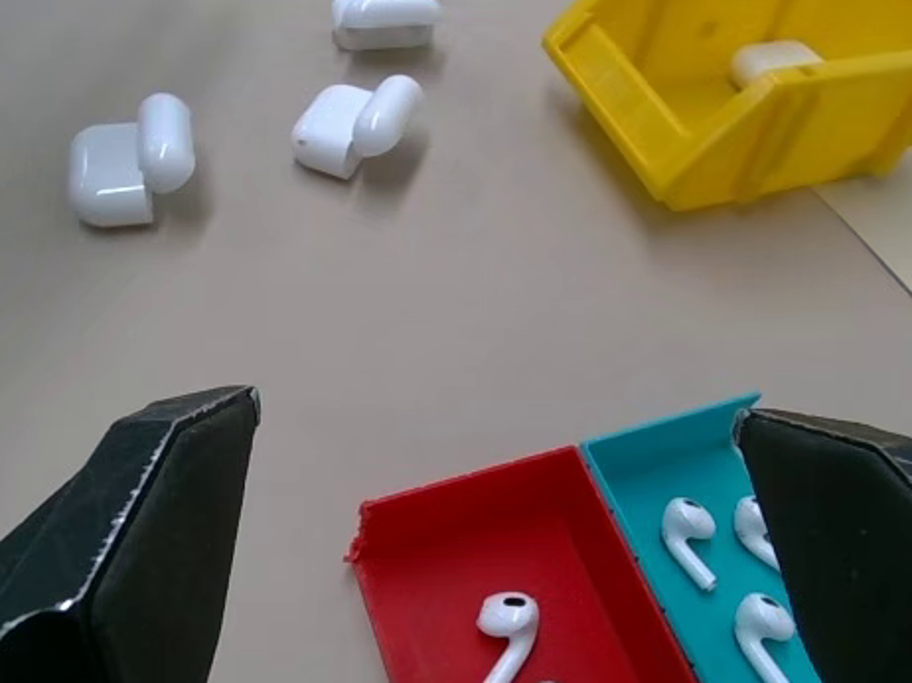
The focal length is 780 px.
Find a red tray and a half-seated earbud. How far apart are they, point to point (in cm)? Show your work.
Red tray: pixel (526, 526), depth ≈ 24.6 cm
Half-seated earbud: pixel (508, 614), depth ≈ 22.2 cm
Difference in the image plane ≈ 2.2 cm
Depth difference = 24.6 - 22.2 = 2.4 cm
Straight-line distance = sqrt(difference in the image plane^2 + depth difference^2) = sqrt(2.2^2 + 2.4^2) = 3.3 cm
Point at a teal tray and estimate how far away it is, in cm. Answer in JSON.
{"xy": [684, 456], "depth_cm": 27.0}
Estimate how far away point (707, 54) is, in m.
0.408
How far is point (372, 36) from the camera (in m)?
0.383
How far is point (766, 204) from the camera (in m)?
0.366
